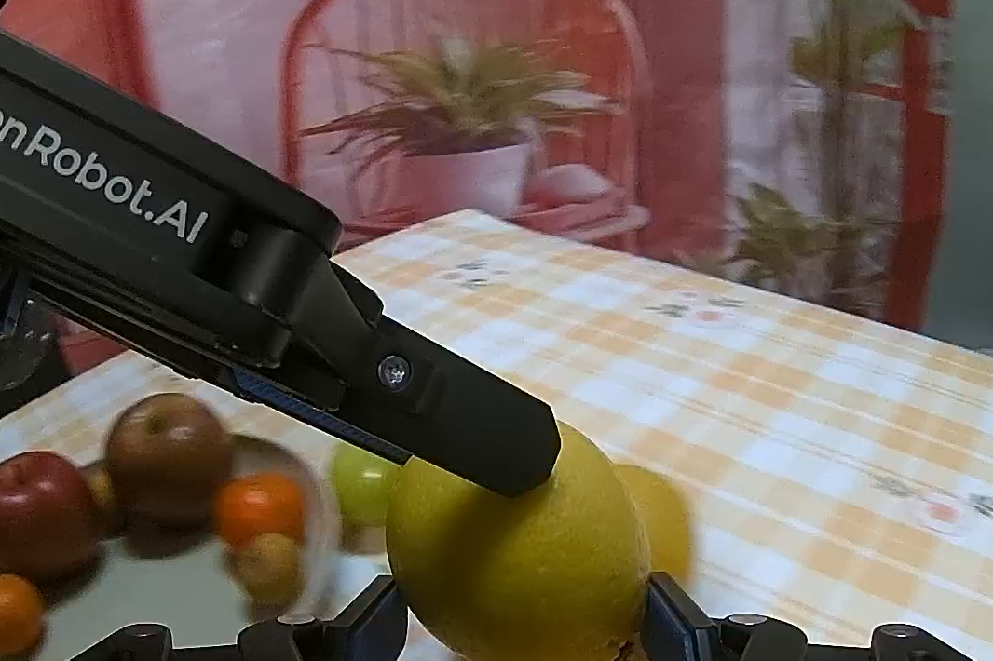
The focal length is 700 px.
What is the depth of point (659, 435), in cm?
34.5
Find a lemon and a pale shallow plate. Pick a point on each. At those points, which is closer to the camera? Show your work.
Lemon: pixel (531, 586), depth ≈ 12.1 cm
Pale shallow plate: pixel (183, 589), depth ≈ 26.6 cm
Compare the depths: 12.1 < 26.6
Closer to the camera: lemon
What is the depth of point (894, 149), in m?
0.811
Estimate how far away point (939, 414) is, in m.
0.335
